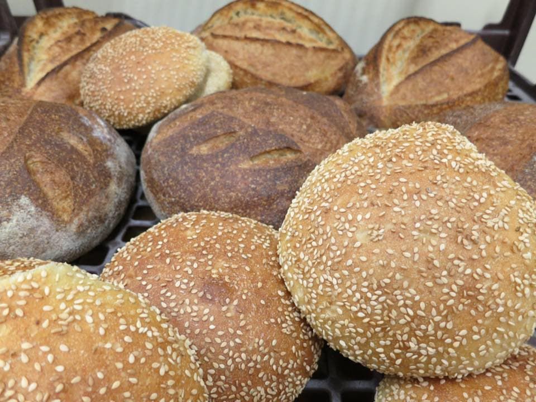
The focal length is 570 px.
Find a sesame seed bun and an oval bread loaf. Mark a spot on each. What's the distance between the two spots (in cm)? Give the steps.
Sesame seed bun: pixel (143, 75), depth ≈ 60.1 cm
Oval bread loaf: pixel (424, 74), depth ≈ 65.2 cm
Offset in the image plane ≈ 31.3 cm
Depth offset = 65.2 − 60.1 = 5.1 cm
Straight-line distance = √(offset in the image plane² + depth offset²) = √(31.3² + 5.1²) = 31.7 cm
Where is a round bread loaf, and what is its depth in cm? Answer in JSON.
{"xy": [242, 151], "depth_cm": 53.9}
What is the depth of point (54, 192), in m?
0.53
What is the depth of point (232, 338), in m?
0.43
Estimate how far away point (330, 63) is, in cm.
71.2
